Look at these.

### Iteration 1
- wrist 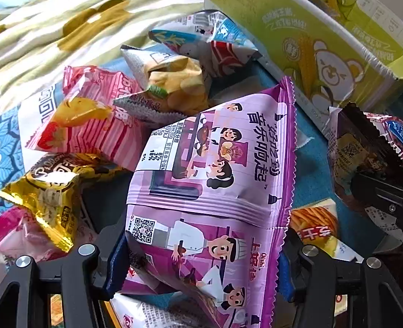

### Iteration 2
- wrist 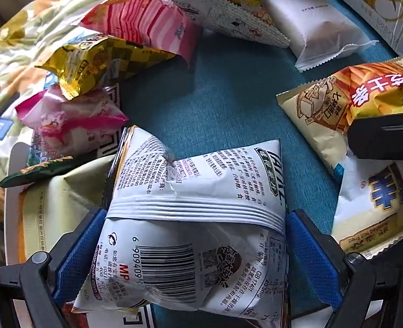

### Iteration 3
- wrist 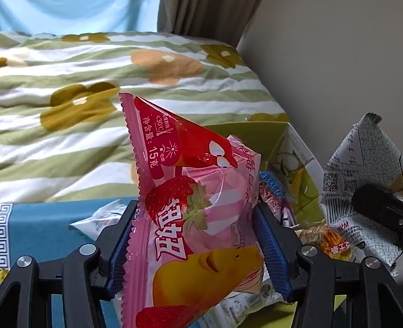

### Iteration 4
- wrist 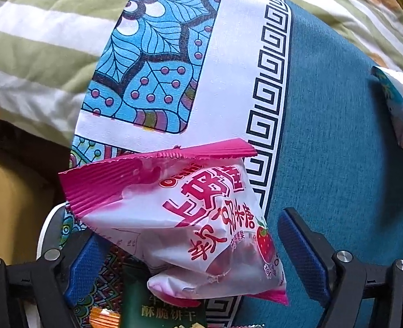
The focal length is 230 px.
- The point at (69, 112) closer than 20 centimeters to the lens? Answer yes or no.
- No
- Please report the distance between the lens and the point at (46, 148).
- Approximately 58.5 centimeters
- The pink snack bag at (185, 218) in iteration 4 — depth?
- Approximately 8.7 centimeters
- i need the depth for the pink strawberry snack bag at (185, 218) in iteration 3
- Approximately 8.6 centimeters
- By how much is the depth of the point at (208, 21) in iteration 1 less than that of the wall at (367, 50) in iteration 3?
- 36.4 centimeters
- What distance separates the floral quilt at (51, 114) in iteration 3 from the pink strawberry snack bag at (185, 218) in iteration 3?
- Approximately 71.9 centimeters
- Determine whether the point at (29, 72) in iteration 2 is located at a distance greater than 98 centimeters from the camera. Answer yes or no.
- No
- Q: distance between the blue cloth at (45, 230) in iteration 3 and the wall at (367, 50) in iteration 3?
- Approximately 101.5 centimeters
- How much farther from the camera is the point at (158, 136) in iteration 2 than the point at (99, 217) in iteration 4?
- 9.3 centimeters
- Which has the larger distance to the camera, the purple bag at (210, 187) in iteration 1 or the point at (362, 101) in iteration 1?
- The point at (362, 101) in iteration 1
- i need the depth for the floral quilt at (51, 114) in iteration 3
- Approximately 60.1 centimeters
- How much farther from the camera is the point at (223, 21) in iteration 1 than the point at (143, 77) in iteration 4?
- 8.5 centimeters
